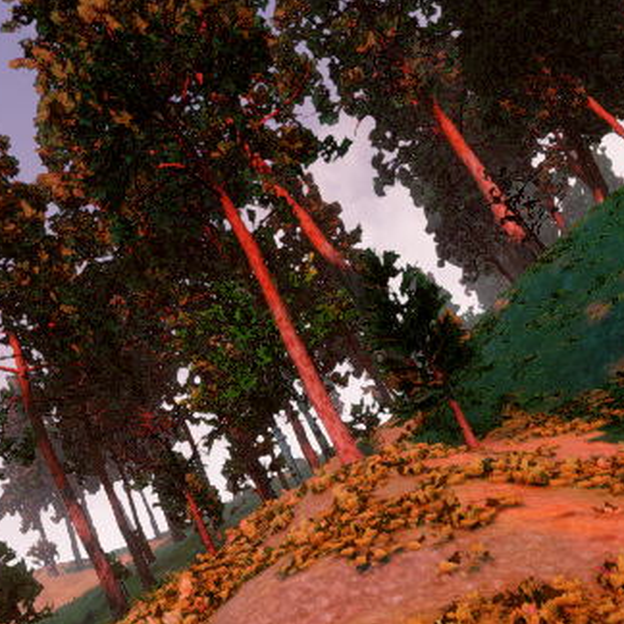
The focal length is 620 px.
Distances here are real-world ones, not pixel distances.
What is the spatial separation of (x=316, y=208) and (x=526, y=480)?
2043 inches

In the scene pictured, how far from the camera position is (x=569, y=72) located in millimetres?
51224

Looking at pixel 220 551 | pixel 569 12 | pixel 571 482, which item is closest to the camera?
pixel 571 482

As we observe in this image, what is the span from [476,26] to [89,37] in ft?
117

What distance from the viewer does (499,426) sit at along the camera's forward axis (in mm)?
18424

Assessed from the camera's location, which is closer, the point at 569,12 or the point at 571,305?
the point at 571,305

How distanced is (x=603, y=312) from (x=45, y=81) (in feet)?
68.1

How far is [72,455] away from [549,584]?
47484mm

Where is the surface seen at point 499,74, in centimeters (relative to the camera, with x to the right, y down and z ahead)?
(1229, -1530, 4428)

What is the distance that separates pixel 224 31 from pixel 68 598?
6734 centimetres

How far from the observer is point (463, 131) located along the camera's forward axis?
7002 centimetres

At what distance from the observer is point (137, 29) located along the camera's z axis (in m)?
18.8

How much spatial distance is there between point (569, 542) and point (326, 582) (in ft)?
10.3

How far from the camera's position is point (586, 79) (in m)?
46.2

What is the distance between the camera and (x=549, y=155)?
260 ft

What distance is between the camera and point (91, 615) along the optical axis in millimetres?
43544

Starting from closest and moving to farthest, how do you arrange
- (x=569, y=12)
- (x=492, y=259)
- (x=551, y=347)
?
(x=551, y=347) < (x=569, y=12) < (x=492, y=259)

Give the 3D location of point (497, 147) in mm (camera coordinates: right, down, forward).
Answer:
(20247, -17441, 72449)

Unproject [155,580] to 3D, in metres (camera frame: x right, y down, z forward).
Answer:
(-11.88, 20.39, 43.58)

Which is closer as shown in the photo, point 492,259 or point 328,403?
point 328,403

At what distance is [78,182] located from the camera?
1981 cm

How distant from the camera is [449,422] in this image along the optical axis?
2049cm

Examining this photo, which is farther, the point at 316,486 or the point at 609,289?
the point at 609,289
